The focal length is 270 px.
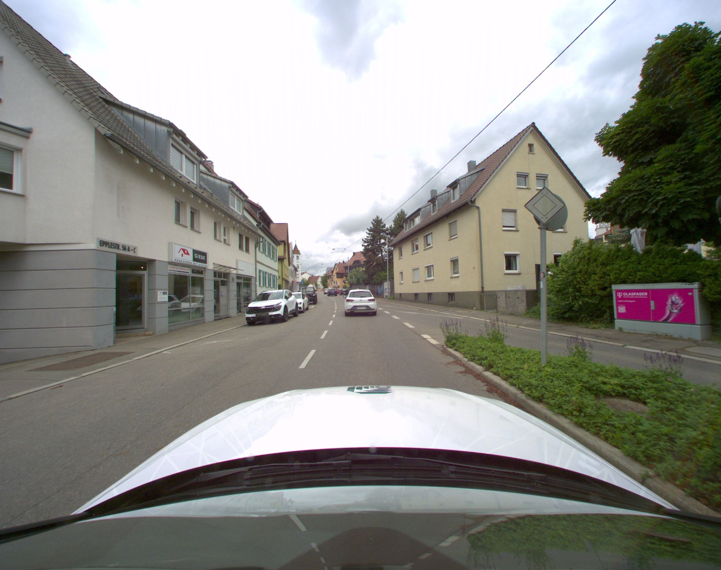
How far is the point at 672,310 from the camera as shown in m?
7.63

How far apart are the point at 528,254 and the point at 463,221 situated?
4.74 metres

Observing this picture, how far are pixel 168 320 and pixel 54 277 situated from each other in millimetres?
3729

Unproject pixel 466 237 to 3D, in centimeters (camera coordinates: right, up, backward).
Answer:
(689, 310, -1847)

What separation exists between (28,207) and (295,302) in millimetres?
10183

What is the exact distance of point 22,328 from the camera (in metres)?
7.80

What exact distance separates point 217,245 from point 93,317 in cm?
814

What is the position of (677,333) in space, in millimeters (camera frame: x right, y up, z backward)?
(8741, -1377, -7553)

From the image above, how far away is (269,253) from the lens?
27017mm

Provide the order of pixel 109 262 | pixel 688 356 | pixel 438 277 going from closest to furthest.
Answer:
pixel 688 356 < pixel 109 262 < pixel 438 277

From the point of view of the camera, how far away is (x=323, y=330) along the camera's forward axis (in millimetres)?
9756

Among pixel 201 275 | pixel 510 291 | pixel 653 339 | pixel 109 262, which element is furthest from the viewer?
pixel 510 291

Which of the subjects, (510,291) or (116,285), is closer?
(116,285)

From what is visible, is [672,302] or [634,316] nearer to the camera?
[672,302]

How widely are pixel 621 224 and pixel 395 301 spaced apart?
848 inches

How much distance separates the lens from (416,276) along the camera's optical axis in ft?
89.8

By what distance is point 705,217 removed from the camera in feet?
24.5

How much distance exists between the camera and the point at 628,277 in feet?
28.5

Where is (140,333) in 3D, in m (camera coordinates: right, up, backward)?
(-8.28, -1.83, -9.93)

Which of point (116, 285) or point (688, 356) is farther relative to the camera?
point (116, 285)

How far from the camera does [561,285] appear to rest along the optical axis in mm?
10868

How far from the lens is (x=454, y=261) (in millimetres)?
20796

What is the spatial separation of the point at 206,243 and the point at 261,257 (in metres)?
9.48
